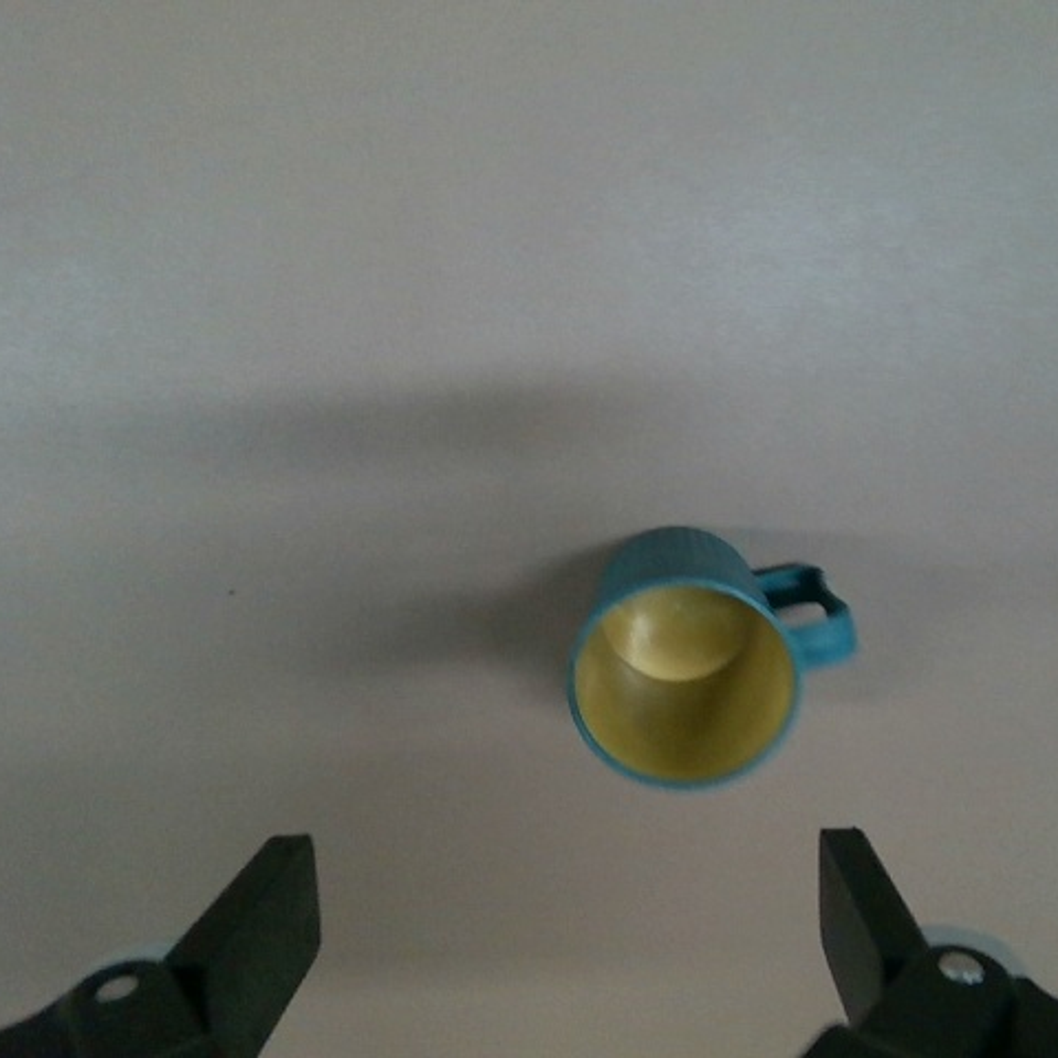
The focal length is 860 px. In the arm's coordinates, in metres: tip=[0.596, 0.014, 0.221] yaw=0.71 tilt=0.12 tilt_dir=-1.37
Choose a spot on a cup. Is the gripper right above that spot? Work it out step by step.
Cup: at (691, 666)
Spot straight below the gripper: (623, 582)
Offset right in the image ≈ 0.028 m
Offset up in the image ≈ -0.055 m
Image right, in the arm's axes = (cos(yaw), sin(yaw)) = (cos(0.71), sin(0.71)) = (0.758, 0.652)
Image up, in the arm's axes = (-sin(yaw), cos(yaw)) = (-0.652, 0.758)
Move = offset right × image right + offset up × image up = 0.028 × (0.758, 0.652) + (-0.055) × (-0.652, 0.758) = (0.057, -0.023) m
New position = tip + move = (0.596, 0.014) + (0.057, -0.023) = (0.653, -0.009) m
Distance to move = √(0.057² + (-0.023)²) = 0.061 m
Lined up (within 0.02 m)? 0.061 ≥ 0.02, so no
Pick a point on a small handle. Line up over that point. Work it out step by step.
Small handle: at (827, 640)
Spot straight below the gripper: (623, 582)
Offset right in the image ≈ 0.080 m
Offset up in the image ≈ -0.021 m
Image right, in the arm's axes = (cos(yaw), sin(yaw)) = (cos(0.71), sin(0.71)) = (0.758, 0.652)
Image up, in the arm's axes = (-sin(yaw), cos(yaw)) = (-0.652, 0.758)
Move = offset right × image right + offset up × image up = 0.080 × (0.758, 0.652) + (-0.021) × (-0.652, 0.758) = (0.074, 0.036) m
New position = tip + move = (0.596, 0.014) + (0.074, 0.036) = (0.670, 0.050) m
Distance to move = √(0.074² + 0.036²) = 0.082 m
Lined up before moving (within 0.02 m)? 0.082 ≥ 0.02, so no
